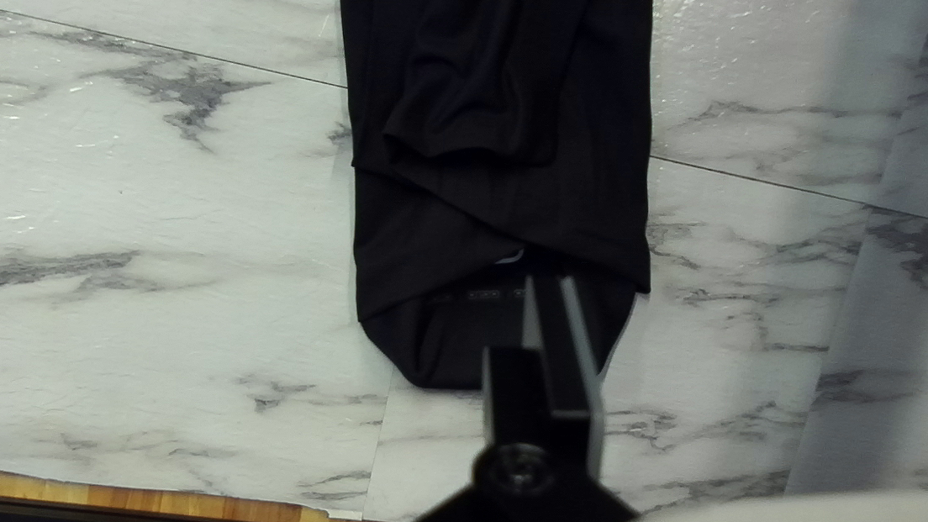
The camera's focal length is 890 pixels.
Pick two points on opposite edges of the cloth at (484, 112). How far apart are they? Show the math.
Actual span: about 18.6 cm
Edges: (350, 112), (649, 112)
Apparent span = 649 - 350 = 299 px
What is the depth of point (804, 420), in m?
0.65
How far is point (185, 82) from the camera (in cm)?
51.2
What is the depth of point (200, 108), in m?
0.52
